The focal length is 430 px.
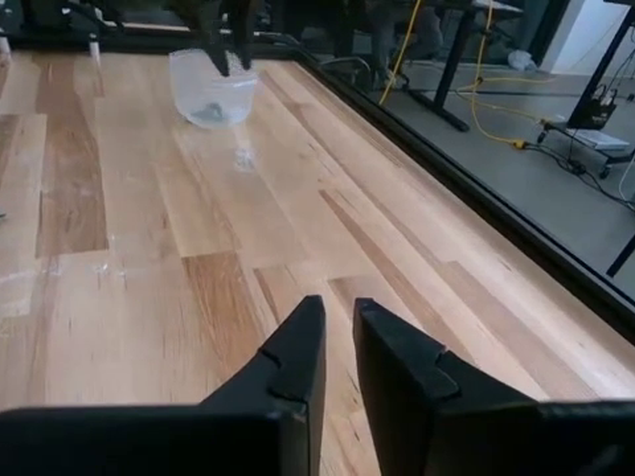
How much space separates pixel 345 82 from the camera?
637mm

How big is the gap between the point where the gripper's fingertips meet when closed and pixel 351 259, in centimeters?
21.7

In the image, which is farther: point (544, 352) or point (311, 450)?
point (544, 352)

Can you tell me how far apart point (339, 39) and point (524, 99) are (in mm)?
1918

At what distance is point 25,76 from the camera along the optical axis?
491 mm

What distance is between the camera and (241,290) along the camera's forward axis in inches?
10.97

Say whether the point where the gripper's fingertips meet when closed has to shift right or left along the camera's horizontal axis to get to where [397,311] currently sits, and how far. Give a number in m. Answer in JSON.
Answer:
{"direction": "right", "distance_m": 0.046}

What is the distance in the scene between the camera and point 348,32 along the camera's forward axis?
2.764 metres

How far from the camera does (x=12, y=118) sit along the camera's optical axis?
0.404 meters

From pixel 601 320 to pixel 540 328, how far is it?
0.056 m

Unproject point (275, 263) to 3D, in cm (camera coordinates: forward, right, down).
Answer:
(30.6, -3.0, 1.8)

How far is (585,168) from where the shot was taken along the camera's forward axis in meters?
2.794

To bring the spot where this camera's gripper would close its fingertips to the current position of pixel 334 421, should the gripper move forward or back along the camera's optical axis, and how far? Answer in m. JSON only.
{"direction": "forward", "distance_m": 0.107}

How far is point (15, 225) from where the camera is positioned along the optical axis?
28.7 cm

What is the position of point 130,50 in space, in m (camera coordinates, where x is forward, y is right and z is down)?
(0.628, -0.280, -0.279)

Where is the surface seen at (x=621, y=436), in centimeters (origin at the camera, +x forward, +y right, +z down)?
(3.7, 2.6, 1.7)

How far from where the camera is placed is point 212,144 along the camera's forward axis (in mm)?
434

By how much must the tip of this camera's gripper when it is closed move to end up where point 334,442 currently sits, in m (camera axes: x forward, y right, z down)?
(0.097, 0.001, 0.080)

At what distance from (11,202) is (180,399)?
212mm

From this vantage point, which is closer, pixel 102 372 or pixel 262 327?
pixel 102 372

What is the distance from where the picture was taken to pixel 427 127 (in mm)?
2951

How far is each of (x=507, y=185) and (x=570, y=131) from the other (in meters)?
0.908

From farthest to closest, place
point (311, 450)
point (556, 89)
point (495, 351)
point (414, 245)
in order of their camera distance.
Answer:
1. point (556, 89)
2. point (414, 245)
3. point (495, 351)
4. point (311, 450)

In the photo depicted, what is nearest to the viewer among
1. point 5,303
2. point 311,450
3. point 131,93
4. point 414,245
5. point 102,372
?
point 311,450

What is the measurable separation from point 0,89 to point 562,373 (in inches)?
23.06

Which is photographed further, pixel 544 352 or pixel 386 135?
pixel 386 135

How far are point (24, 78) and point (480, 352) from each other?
1.831 ft
